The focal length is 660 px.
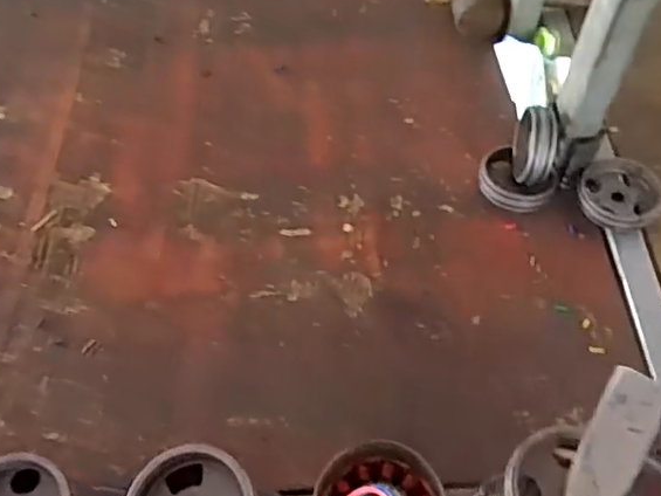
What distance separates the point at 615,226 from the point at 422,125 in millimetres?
278

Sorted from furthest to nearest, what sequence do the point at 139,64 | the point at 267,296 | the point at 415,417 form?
the point at 139,64 > the point at 267,296 > the point at 415,417

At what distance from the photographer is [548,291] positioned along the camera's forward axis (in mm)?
737

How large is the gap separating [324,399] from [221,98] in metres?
0.461

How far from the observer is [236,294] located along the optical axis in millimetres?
763

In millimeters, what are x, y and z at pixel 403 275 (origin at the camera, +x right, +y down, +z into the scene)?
(83, 30, 759)

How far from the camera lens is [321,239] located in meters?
0.797

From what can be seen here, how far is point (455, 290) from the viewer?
2.436 feet

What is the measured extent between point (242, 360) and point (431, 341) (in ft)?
0.666

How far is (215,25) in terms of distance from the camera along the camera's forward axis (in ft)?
3.340

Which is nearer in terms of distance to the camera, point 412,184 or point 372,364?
point 372,364

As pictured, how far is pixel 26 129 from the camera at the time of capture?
0.925 meters

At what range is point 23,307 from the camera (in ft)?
2.510

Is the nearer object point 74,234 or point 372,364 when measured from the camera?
point 372,364

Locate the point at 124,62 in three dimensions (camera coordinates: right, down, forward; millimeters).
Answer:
(-322, -289, 997)

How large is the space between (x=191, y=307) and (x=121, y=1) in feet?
2.038

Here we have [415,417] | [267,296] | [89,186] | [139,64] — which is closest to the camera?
[415,417]

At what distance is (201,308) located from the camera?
755 millimetres

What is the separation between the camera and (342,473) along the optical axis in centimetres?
51.0

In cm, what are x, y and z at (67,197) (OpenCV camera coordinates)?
(-34.8, -6.8, 85.9)

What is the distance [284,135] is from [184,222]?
187 millimetres

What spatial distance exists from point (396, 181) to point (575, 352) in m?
0.292

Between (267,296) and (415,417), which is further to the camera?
(267,296)
